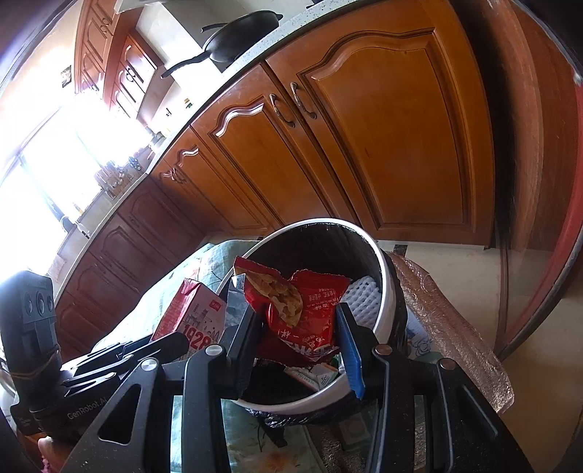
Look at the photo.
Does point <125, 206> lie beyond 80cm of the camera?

Yes.

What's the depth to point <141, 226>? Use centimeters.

122cm.

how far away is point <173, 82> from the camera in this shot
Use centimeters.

106cm.

